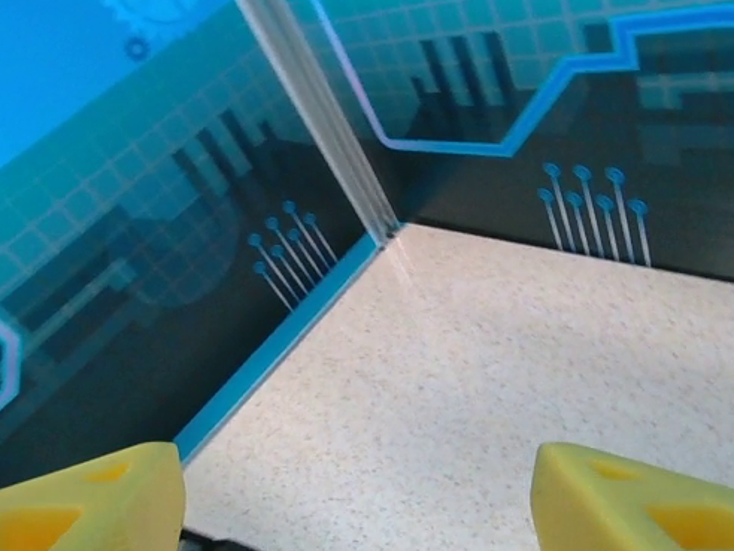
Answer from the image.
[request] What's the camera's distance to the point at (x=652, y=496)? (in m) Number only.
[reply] 0.073
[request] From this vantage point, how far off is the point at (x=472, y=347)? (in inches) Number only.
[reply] 27.5
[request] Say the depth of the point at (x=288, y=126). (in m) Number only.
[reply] 0.840
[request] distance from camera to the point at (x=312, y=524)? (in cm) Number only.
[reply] 61.4
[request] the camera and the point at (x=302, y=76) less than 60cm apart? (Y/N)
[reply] N.
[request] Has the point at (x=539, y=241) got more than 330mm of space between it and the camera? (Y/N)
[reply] Y.
